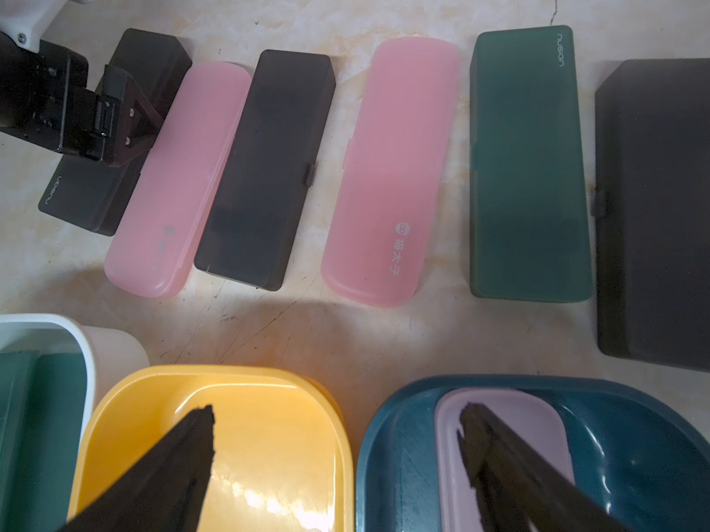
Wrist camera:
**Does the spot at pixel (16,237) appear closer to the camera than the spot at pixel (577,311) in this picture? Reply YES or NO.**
NO

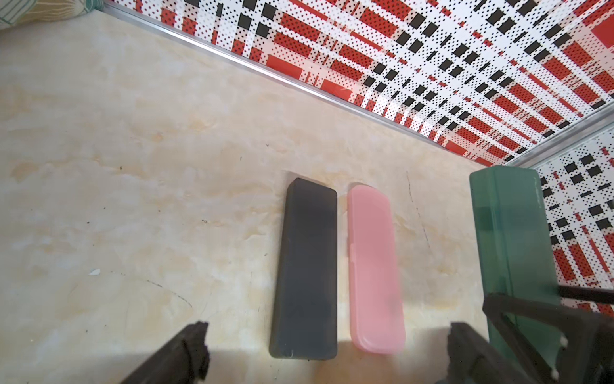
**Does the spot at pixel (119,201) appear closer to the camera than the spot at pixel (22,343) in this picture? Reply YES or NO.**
NO

